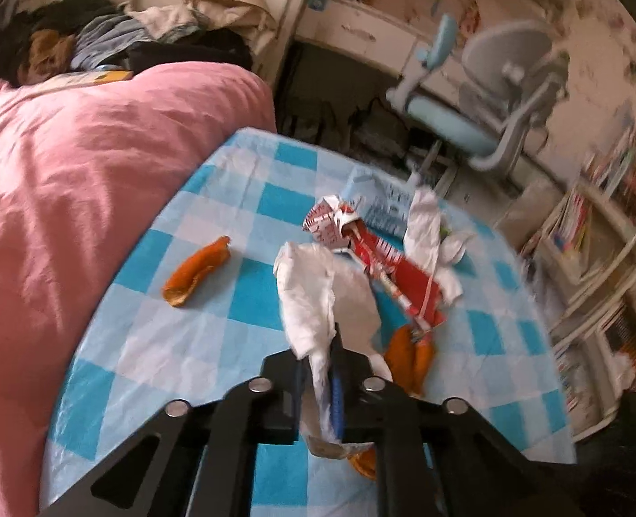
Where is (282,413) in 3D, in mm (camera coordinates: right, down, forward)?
(-10, 43, 66)

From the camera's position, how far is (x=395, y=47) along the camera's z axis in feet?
2.38

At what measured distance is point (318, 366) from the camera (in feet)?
0.29

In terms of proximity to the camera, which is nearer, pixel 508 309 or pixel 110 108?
pixel 110 108

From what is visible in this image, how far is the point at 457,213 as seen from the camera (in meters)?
0.42

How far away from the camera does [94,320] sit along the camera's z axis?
11.9cm

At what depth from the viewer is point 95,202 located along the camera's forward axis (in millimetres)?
145

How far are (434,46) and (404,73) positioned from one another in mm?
348

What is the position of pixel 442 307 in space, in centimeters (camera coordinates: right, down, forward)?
(12.2, 4.7, 24.4)

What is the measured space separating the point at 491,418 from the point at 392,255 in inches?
6.84

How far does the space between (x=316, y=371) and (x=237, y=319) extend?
9.0cm

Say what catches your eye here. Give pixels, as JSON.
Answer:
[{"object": "shelves", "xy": [599, 242]}]

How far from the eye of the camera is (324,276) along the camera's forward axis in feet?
0.44

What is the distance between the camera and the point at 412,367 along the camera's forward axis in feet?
0.55

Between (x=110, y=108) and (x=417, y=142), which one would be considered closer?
(x=110, y=108)

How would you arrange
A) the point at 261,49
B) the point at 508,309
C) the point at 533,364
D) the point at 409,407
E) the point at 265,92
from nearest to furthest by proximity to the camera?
the point at 409,407, the point at 533,364, the point at 508,309, the point at 265,92, the point at 261,49

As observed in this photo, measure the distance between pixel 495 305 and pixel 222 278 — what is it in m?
0.31

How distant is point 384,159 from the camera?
4.268 ft
